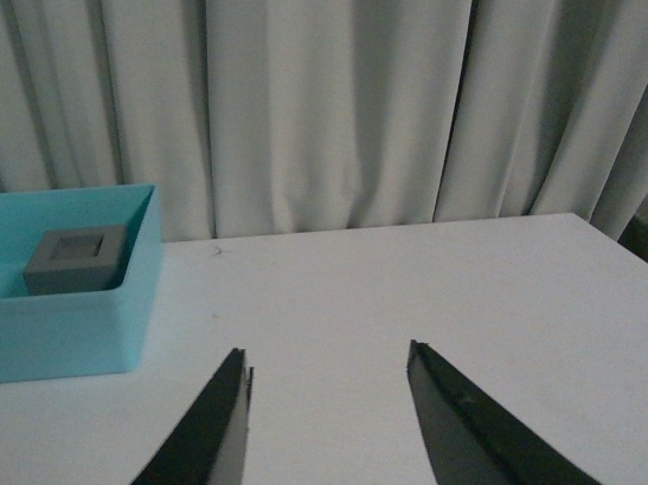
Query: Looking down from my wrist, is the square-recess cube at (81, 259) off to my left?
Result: yes
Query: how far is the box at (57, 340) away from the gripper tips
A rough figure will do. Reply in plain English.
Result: Around 15 inches, I'd say.
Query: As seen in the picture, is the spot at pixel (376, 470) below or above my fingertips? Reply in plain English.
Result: In the picture, the spot at pixel (376, 470) is below the fingertips.
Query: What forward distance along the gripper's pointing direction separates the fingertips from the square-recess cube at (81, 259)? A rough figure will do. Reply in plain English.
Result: Looks like 13 inches.
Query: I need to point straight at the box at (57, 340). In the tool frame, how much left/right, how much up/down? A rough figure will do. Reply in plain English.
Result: The sideways and vertical offset from the gripper's axis to the box at (57, 340) is 8 inches left and 8 inches down.
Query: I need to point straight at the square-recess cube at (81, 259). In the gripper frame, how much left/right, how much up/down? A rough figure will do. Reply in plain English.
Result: The gripper should go 8 inches left and 7 inches down.
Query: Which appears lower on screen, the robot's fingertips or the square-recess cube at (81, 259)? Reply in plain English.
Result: In the picture, the robot's fingertips appear lower than the square-recess cube at (81, 259).
